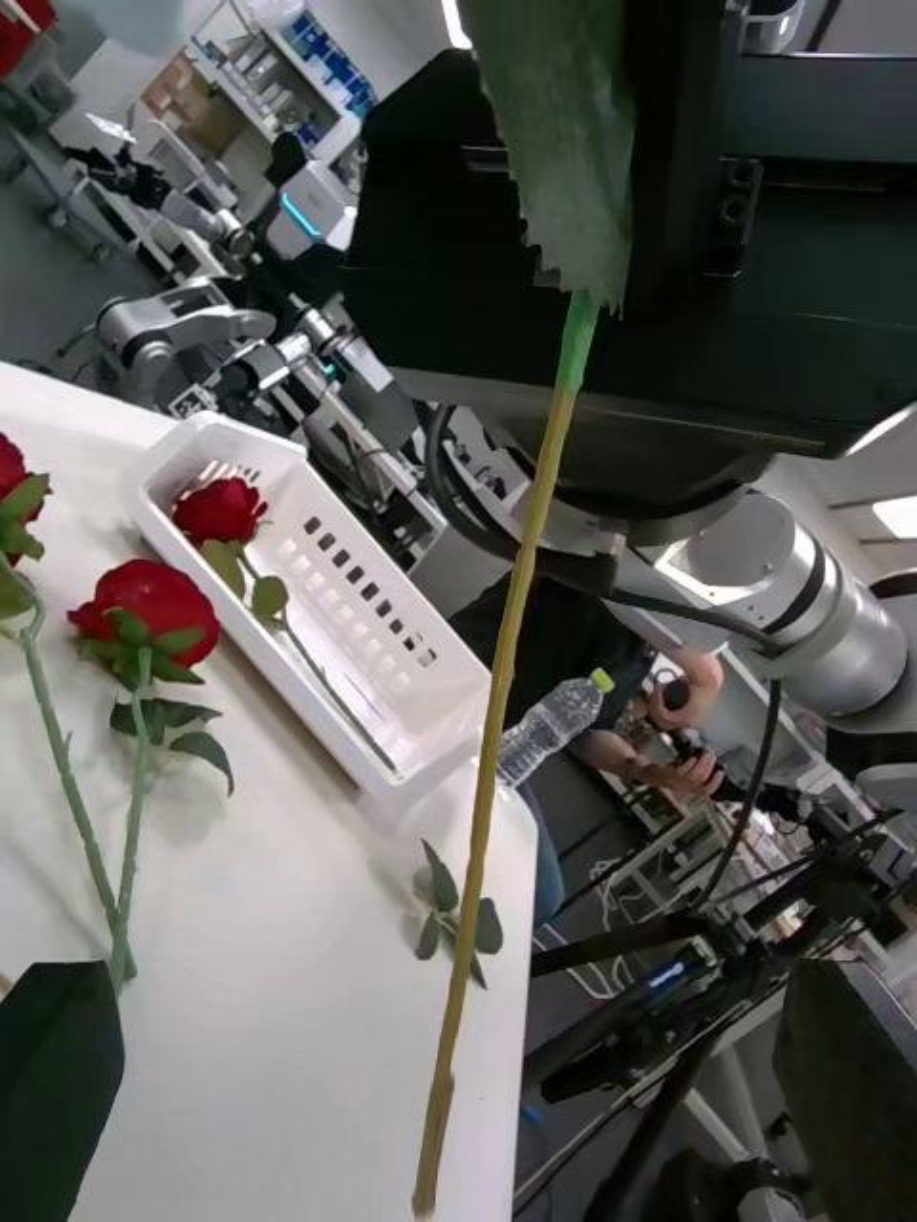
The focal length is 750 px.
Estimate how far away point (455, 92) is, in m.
0.141
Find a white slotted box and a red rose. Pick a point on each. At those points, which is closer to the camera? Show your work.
White slotted box: pixel (396, 663), depth ~ 85.2 cm
Red rose: pixel (157, 596), depth ~ 47.0 cm
Compare the depths: 47.0 < 85.2
Closer to the camera: red rose
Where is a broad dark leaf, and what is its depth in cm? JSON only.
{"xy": [444, 888], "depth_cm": 61.3}
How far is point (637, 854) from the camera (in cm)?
400.0
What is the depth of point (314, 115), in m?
5.465
